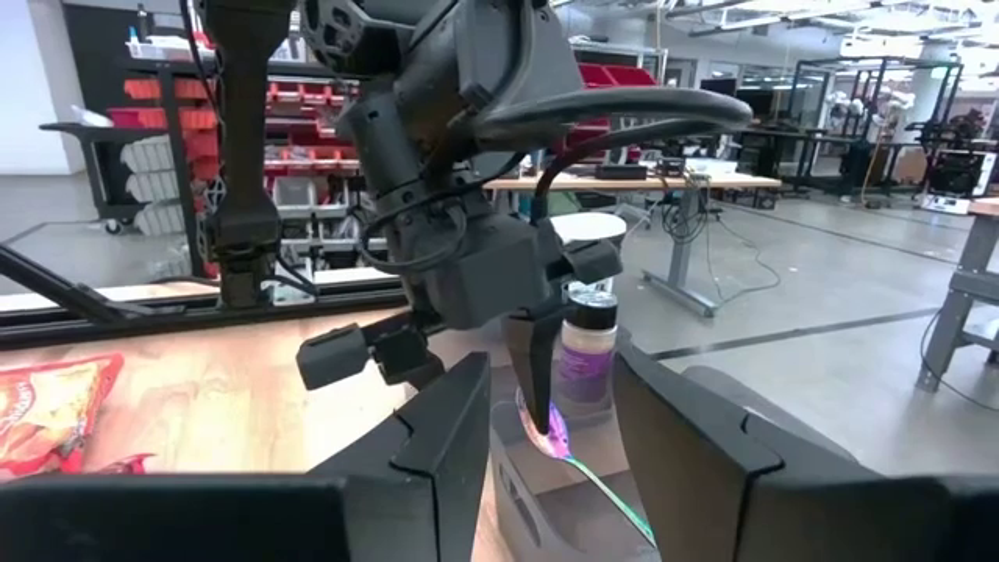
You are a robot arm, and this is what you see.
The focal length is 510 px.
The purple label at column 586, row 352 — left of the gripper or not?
no
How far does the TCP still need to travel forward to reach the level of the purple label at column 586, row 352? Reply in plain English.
Projected onto the approach axis, the distance from the fingertips to the purple label at column 586, row 352 comes to 28.4 cm.
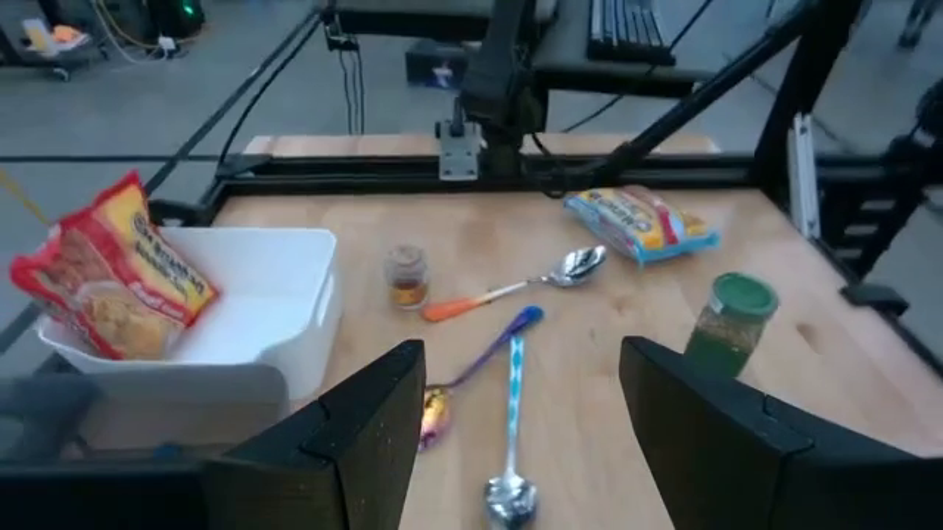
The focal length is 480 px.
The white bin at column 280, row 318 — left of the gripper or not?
yes
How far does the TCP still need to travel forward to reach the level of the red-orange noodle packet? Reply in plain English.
Projected onto the approach axis, the distance from the fingertips to the red-orange noodle packet comes to 24.6 cm.
